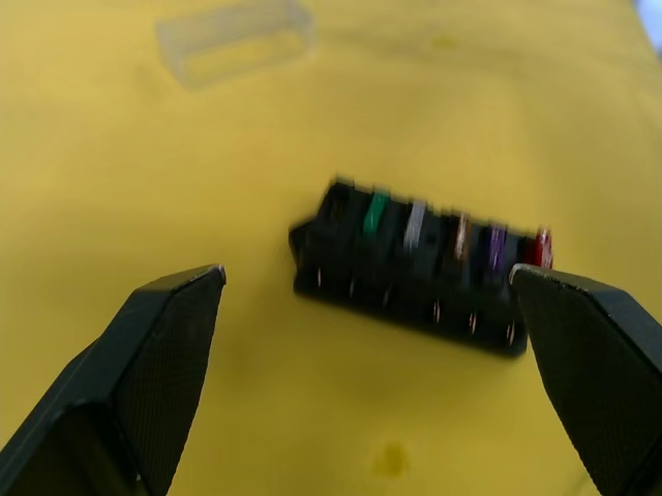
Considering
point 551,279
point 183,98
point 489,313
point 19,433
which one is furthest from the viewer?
point 183,98

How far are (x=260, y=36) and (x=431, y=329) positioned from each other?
22.5 centimetres

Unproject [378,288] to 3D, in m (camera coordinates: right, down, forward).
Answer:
(0.017, 0.015, 0.151)

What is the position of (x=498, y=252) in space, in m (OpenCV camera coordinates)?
(0.059, 0.002, 0.144)

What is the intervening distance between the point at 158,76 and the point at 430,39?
0.610ft

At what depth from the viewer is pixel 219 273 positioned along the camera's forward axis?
0.320ft

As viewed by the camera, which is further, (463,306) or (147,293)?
(463,306)

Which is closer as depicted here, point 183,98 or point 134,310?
point 134,310

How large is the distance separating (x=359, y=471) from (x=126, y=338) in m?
0.092

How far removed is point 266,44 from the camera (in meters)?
0.265

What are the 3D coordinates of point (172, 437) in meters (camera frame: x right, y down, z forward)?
(-0.028, 0.033, 0.071)

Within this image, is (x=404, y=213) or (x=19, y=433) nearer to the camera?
(x=19, y=433)

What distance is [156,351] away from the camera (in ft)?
0.213

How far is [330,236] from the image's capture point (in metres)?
0.146

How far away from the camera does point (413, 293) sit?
148mm

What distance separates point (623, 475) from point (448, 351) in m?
0.092

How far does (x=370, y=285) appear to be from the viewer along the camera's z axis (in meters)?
0.151

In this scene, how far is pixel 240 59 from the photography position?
254mm

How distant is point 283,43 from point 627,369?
268 mm

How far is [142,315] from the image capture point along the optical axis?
0.222 feet

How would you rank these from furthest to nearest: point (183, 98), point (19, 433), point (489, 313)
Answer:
point (183, 98), point (489, 313), point (19, 433)

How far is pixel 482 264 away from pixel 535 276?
55 millimetres

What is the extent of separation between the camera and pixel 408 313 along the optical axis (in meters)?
0.151
